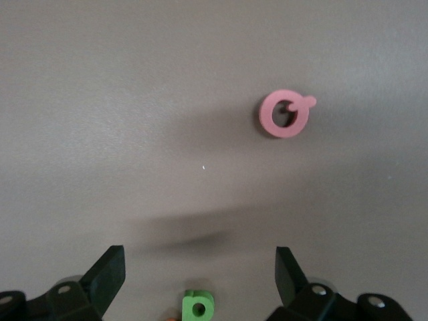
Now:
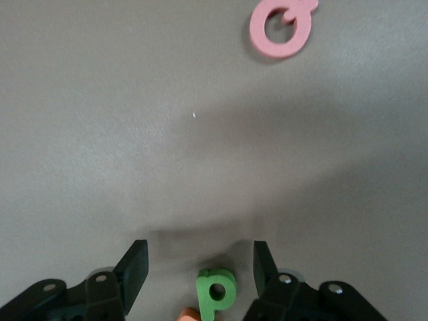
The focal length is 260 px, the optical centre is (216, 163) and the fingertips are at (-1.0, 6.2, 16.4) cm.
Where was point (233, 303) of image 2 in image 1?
[210, 320]
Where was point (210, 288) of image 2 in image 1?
[193, 306]
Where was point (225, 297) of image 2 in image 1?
[204, 314]
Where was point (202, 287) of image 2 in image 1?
[186, 304]
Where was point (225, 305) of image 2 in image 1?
[203, 320]
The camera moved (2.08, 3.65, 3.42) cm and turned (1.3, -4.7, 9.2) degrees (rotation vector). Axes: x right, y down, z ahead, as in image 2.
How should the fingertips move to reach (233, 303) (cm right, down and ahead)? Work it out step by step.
In image 1: (210, 320)
Lens distortion: small
Corrected for the turn = (210, 320) rotated by (-1.3, 4.7, -9.2) degrees = (258, 326)
Disparity in x = 258 - 233 = 25 px
Pixels from centre = 258 - 216 = 42 px
Depth = (focal length × move right - pixels from centre × move ahead) / disparity = (260 × 2.08 - 42 × 3.42) / 25 = (540.8 - 143.64) / 25 = 397.16 / 25 = 15.9 cm
Right of the camera = (x - centre x) × depth / focal length = (233 - 216) × 15.9 / 260 = 1.0 cm
Down from the camera = (y - centre y) × depth / focal length = (303 - 163) × 15.9 / 260 = 8.6 cm
From the fingertips = (right, down, depth) - fingertips = (1.0, 8.6, 15.9) - (-1.0, 6.2, 16.4) = (2.0, 2.4, -0.5) cm
Between the fingers? no
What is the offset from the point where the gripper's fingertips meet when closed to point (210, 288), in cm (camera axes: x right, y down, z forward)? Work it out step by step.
In image 1: (193, 306)
Lens distortion: small
Corrected for the turn = (193, 306) rotated by (-1.3, 4.7, -9.2) degrees = (238, 314)
Disparity in x = 238 - 210 = 28 px
Pixels from centre = 238 - 216 = 22 px
Depth = (focal length × move right - pixels from centre × move ahead) / disparity = (260 × 2.08 - 22 × 3.42) / 28 = (540.8 - 75.24) / 28 = 465.56 / 28 = 16.6 cm
Right of the camera = (x - centre x) × depth / focal length = (210 - 216) × 16.6 / 260 = -0.4 cm
Down from the camera = (y - centre y) × depth / focal length = (288 - 163) × 16.6 / 260 = 8.0 cm
From the fingertips = (right, down, depth) - fingertips = (-0.4, 8.0, 16.6) - (-1.0, 6.2, 16.4) = (0.6, 1.8, 0.2) cm
Between the fingers? no
